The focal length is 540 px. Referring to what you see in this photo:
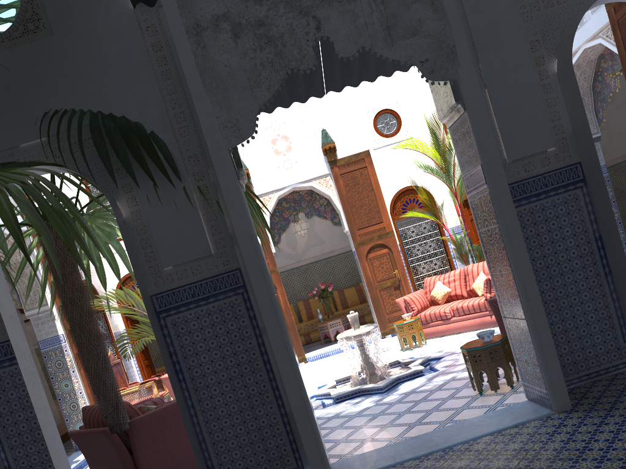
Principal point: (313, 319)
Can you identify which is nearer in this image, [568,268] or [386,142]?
[568,268]

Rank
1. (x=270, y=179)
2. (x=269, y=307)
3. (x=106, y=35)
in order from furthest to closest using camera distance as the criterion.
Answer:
(x=270, y=179) → (x=106, y=35) → (x=269, y=307)

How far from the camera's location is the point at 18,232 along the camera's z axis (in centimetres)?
215

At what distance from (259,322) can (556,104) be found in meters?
1.87

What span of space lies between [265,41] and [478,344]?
7.07ft

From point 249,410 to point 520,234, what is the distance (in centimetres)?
156

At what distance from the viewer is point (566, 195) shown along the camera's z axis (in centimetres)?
274

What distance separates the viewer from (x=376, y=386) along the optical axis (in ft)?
14.6

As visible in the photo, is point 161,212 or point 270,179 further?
point 270,179

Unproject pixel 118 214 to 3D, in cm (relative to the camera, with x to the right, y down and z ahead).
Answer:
(-94, -50, 258)

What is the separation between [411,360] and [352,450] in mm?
2025

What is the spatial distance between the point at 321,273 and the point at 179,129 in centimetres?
704

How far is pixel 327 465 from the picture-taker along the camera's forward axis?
2.47m

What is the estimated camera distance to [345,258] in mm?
9641

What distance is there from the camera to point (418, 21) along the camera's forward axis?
2393 millimetres

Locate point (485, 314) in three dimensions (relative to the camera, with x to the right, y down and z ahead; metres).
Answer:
(1.85, -0.05, 5.73)

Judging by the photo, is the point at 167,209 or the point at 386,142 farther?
the point at 386,142

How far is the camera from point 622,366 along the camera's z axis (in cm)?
280

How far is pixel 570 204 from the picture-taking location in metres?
2.75

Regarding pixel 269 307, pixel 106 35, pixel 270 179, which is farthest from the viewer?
pixel 270 179

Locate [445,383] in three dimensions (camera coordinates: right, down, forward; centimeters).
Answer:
(100, 48, 403)

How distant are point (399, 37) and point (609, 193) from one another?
4253 mm

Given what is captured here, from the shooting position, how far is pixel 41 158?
104 inches
